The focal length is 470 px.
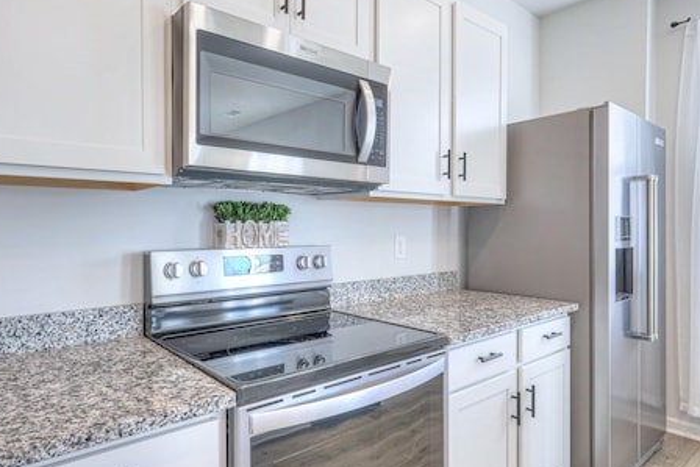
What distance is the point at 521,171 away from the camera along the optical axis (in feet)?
8.01

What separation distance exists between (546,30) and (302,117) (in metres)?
2.59

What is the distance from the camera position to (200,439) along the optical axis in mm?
941

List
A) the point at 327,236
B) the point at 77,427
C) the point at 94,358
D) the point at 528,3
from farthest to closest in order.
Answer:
the point at 528,3
the point at 327,236
the point at 94,358
the point at 77,427

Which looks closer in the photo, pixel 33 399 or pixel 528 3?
pixel 33 399

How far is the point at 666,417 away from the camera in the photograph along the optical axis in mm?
2906

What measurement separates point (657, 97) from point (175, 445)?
325cm

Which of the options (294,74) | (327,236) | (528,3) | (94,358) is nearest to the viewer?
(94,358)

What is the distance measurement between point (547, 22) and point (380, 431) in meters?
3.07

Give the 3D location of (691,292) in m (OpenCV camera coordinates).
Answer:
(1.87, 0.33, 2.80)

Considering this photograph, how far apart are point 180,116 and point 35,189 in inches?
19.2

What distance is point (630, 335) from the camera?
233cm

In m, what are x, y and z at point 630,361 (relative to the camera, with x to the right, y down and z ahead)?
(1.30, 0.60, 2.34)

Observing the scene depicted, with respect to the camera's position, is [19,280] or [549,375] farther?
[549,375]

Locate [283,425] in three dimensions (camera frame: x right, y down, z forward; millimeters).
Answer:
(-159, 450, 1075)

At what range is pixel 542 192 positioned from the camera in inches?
93.0

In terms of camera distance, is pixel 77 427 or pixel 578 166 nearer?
pixel 77 427

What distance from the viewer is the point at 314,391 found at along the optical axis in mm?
1159

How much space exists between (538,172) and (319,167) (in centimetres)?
135

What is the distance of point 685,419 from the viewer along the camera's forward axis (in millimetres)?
2922

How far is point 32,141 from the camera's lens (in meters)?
0.98

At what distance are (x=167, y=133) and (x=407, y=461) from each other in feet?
3.86

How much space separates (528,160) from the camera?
2412mm
